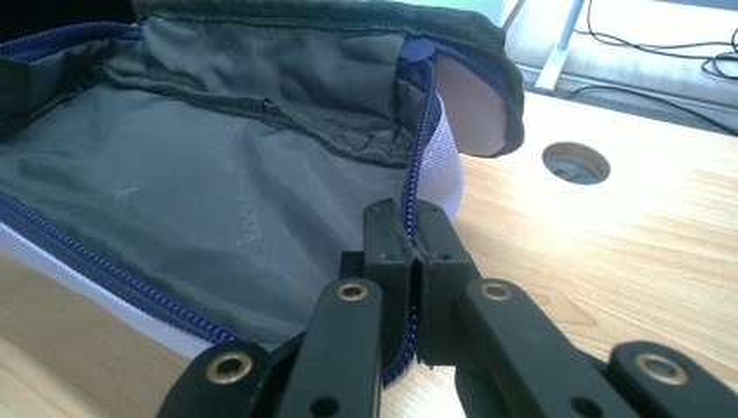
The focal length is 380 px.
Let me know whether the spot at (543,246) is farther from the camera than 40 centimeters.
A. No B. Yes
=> A.
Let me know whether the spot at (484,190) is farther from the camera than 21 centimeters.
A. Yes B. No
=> A.
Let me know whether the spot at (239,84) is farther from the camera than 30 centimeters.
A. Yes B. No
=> B.
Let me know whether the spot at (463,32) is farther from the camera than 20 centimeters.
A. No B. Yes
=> A.
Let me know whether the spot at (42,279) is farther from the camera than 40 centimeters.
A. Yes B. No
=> B.
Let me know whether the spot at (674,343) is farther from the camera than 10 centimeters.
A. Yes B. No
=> A.
